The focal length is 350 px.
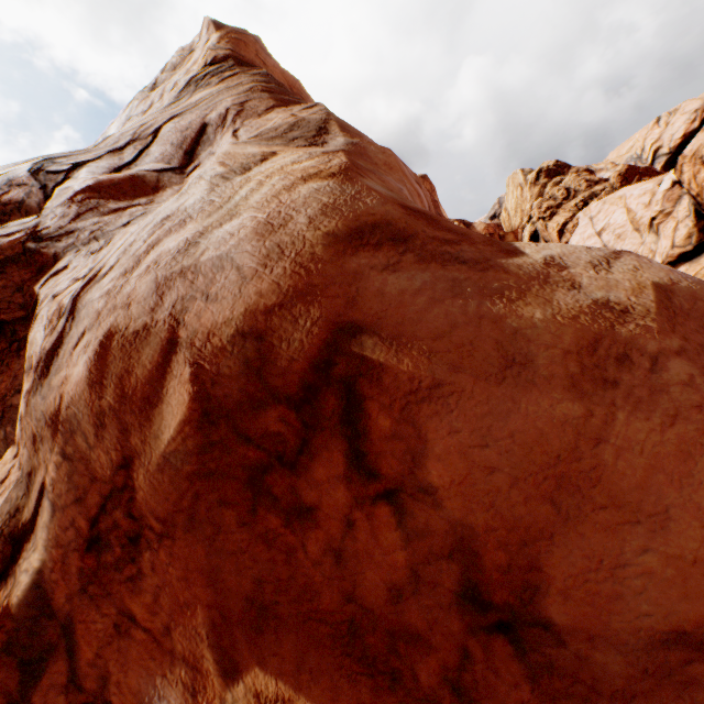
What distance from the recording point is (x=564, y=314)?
10.7 feet

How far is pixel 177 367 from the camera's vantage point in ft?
13.3

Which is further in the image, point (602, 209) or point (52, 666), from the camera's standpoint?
point (602, 209)

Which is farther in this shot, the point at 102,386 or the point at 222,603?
the point at 102,386

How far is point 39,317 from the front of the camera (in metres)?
6.50

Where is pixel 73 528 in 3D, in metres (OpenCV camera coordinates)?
(-3.88, 2.45, 4.89)

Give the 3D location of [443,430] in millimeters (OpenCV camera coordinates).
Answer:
(807, 691, 3094)

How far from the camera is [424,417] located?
312cm

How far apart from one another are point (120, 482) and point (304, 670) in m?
3.15

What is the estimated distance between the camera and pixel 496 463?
9.94 ft

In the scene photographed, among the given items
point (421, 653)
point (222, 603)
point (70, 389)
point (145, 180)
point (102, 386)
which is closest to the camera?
point (421, 653)

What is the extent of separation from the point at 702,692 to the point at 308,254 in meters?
4.97

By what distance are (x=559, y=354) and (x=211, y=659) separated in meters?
4.91

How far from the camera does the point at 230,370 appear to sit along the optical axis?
370 centimetres

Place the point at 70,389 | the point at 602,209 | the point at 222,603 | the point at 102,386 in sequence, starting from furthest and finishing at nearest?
the point at 602,209
the point at 70,389
the point at 102,386
the point at 222,603

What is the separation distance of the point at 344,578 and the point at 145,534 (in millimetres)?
2738

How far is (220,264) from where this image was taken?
3.98 m

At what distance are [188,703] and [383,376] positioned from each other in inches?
174

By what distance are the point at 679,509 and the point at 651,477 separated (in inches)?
11.6

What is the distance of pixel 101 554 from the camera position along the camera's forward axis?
15.5 feet

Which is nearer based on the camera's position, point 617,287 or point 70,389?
point 617,287

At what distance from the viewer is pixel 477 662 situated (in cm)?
311

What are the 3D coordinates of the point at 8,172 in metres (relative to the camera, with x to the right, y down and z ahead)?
(-10.24, -5.36, 10.48)
